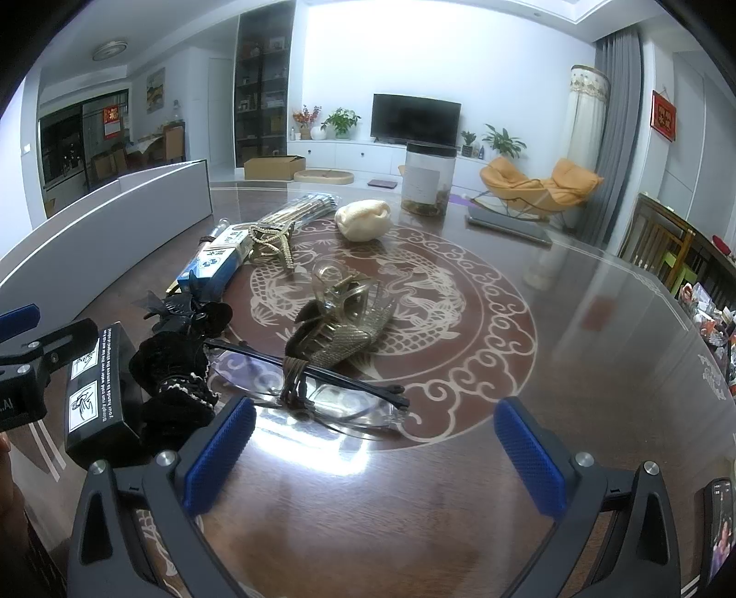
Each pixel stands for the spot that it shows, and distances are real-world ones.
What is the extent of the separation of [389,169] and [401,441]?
315.8 centimetres

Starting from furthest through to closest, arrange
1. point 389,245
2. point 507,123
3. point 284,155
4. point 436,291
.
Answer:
point 284,155 → point 507,123 → point 389,245 → point 436,291

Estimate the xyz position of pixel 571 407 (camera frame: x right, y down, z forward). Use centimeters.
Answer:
(15.6, 7.2, 17.4)

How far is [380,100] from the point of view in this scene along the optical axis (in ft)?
8.10

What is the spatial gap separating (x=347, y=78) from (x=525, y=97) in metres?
1.99

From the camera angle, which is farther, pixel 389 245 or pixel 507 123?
pixel 507 123

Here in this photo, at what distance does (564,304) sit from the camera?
287mm

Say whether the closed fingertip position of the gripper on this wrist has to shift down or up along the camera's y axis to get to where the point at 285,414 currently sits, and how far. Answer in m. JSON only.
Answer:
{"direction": "down", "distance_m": 0.025}

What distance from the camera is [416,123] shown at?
2529mm

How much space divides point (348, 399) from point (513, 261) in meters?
0.31

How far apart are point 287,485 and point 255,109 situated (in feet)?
13.77

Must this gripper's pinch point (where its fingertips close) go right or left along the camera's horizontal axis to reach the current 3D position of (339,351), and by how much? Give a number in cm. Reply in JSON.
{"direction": "left", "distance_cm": 2.4}

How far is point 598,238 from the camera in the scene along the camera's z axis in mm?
1948

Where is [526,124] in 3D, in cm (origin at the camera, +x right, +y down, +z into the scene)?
(160.4, -200.6, 215.3)

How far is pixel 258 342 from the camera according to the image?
207mm

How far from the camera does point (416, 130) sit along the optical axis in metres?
2.58

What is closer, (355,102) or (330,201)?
(330,201)

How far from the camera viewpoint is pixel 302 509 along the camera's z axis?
0.386 feet

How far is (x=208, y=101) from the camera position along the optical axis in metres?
2.64

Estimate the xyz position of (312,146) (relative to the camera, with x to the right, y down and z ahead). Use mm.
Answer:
(-716, -1982, 2851)

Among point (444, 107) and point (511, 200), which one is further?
point (444, 107)

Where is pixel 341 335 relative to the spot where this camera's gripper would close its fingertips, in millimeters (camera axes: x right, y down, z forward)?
(-22, -23, 57)

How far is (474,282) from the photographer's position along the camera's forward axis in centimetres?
30.2

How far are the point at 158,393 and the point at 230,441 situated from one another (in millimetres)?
81

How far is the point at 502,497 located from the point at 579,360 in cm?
16.4

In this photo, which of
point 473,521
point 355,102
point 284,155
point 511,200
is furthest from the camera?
point 284,155

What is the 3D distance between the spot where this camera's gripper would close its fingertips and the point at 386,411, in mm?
49
